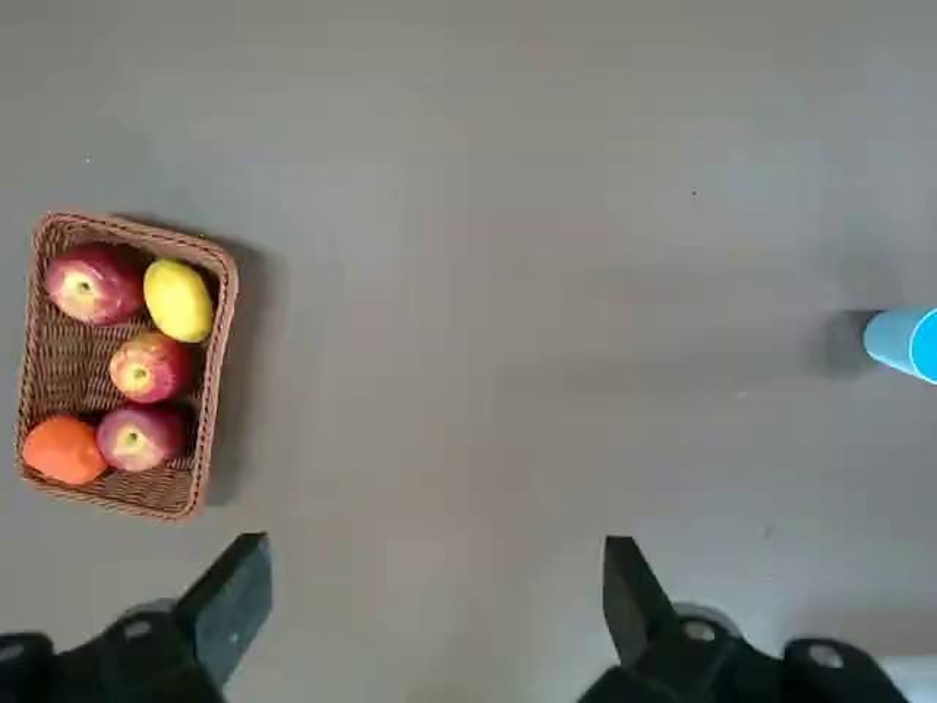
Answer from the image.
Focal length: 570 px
If this photo were rotated a quarter turn counterclockwise, would the blue cup end up above or below the yellow fruit near (177, 296)? Answer: above
To drag the blue cup away from the orange fruit near (60, 447), should I pull it leftward in the picture? Answer: no
